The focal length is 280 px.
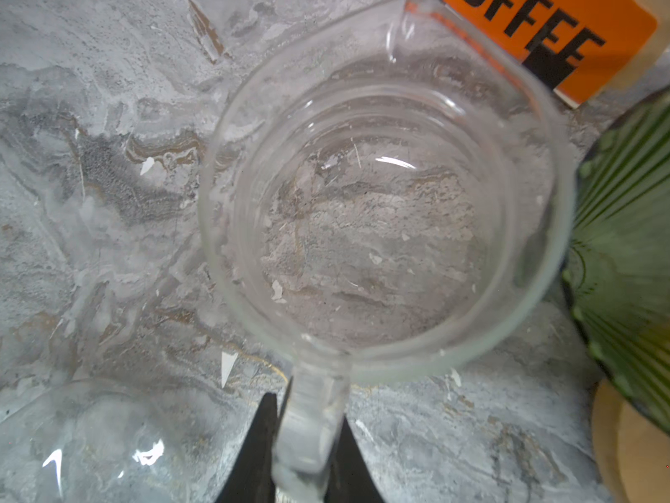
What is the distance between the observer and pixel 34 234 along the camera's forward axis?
0.169m

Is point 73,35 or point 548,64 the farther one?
point 73,35

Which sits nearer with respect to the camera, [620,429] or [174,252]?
[620,429]

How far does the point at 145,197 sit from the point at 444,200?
0.185 meters

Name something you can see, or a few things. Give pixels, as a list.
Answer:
- green ribbed glass cone (655, 262)
- empty clear glass pitcher (385, 208)

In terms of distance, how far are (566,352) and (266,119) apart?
20.0 centimetres

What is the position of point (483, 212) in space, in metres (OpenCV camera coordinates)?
(0.079, -0.020, 0.164)

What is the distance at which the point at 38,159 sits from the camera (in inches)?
6.84

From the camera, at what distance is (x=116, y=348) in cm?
16.2

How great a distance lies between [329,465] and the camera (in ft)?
0.223

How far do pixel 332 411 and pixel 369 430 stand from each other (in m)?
0.091

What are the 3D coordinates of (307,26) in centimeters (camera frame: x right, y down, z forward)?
(-1.8, -13.5, 17.6)

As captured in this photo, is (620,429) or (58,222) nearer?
(620,429)

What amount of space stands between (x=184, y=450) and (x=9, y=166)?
0.226 meters

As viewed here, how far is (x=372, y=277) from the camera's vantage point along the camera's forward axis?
0.532 feet

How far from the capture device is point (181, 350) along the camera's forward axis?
6.33 inches

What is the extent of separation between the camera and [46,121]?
0.176 metres

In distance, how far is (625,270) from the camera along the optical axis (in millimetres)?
157
